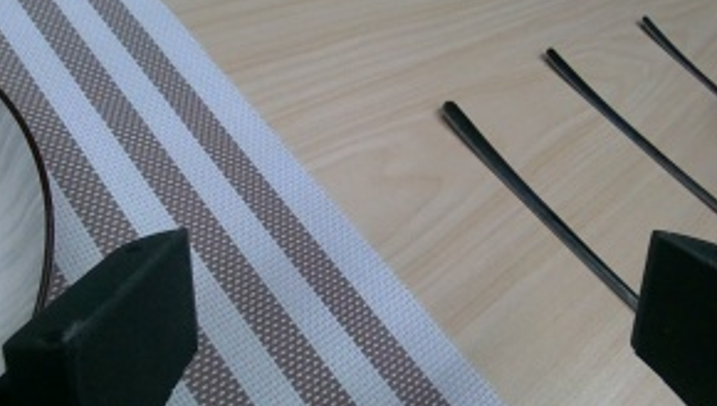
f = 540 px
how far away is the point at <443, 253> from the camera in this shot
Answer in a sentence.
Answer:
The depth is 18.7 cm.
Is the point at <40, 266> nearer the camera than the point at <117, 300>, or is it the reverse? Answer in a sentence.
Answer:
It's the point at <117, 300>.
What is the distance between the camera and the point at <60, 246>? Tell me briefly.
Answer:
About 15.4 cm.
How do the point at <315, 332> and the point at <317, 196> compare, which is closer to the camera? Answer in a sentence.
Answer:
That's the point at <315, 332>.
